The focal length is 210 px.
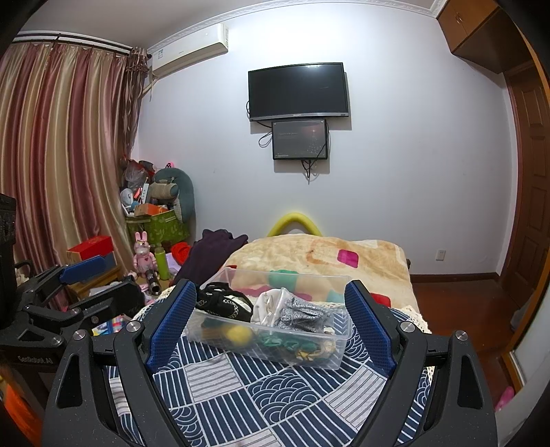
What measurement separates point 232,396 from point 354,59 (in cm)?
186.1

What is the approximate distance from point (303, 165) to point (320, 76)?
697 mm

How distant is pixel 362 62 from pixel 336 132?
2.118 ft

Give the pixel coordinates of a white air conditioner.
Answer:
[189, 52]

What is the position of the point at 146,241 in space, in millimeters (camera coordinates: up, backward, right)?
(-75, -1032, -673)

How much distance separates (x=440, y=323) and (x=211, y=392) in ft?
4.88

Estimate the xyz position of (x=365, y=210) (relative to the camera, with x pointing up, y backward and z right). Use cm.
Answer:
(12.7, -145.2, 71.0)

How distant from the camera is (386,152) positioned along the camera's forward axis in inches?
50.40

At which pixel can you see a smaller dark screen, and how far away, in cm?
[299,139], 137.2 cm

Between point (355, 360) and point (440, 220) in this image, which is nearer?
point (355, 360)

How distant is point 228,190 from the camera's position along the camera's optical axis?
1.72 m

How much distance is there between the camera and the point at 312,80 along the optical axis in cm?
121.3

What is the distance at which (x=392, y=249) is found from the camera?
0.78 m

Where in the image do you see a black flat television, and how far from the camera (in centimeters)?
(298, 91), 126.8 centimeters

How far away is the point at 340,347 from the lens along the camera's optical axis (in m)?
0.22

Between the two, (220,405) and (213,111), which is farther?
(213,111)

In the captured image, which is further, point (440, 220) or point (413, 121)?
point (440, 220)

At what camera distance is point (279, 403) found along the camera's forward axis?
0.19 meters

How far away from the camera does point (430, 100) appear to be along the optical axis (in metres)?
1.03

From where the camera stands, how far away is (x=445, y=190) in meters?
1.19
